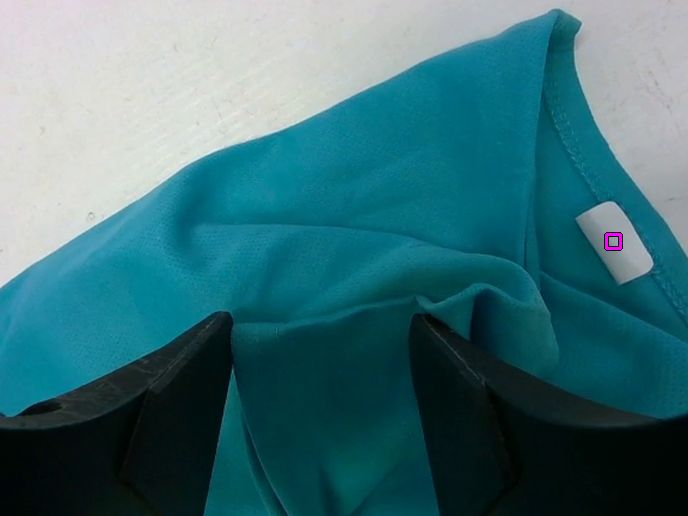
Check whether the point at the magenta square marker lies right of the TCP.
Yes.
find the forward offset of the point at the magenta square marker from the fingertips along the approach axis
~2 centimetres.
